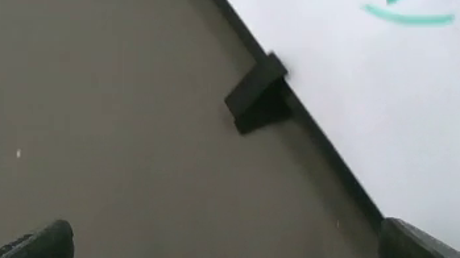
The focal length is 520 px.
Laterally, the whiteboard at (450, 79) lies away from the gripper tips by 7.9 cm to the right.
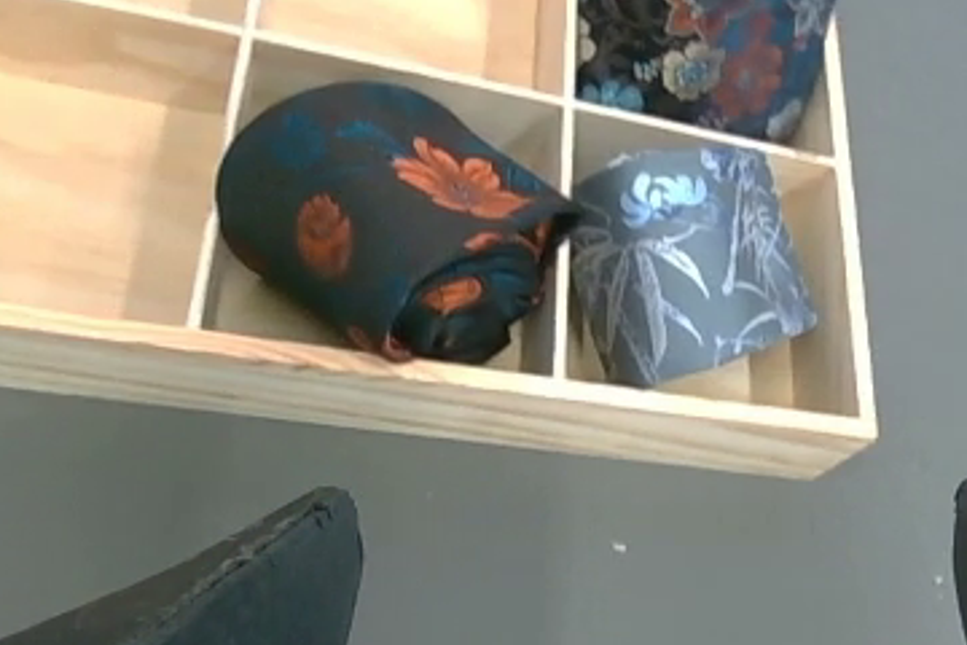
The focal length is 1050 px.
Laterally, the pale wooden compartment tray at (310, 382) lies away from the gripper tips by 10.3 cm to the left.
